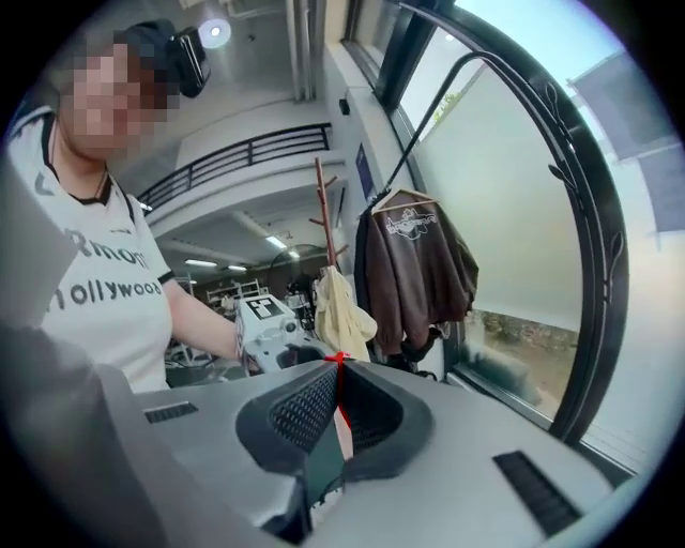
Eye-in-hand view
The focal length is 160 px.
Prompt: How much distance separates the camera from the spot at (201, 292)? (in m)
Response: 4.803 m

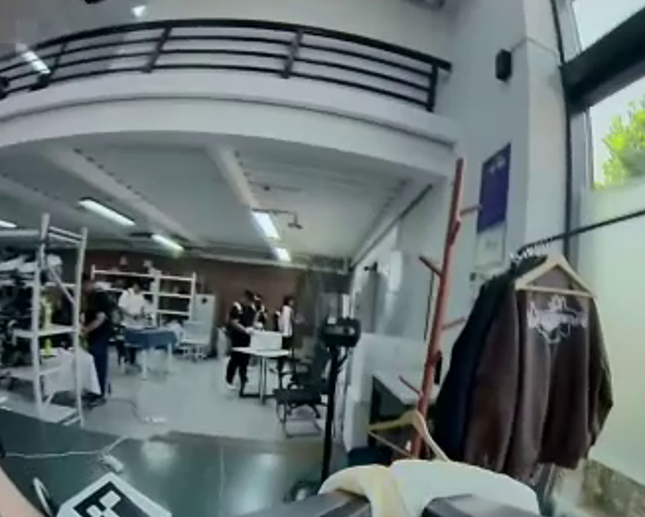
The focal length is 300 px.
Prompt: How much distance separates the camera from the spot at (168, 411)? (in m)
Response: 3.096 m

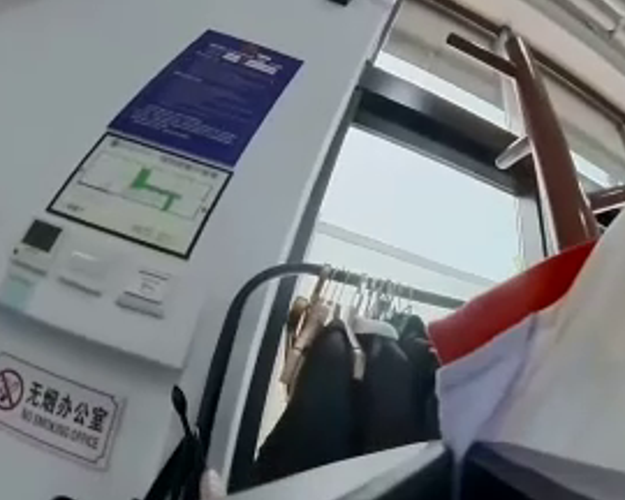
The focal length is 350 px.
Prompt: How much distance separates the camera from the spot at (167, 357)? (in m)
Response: 0.560 m

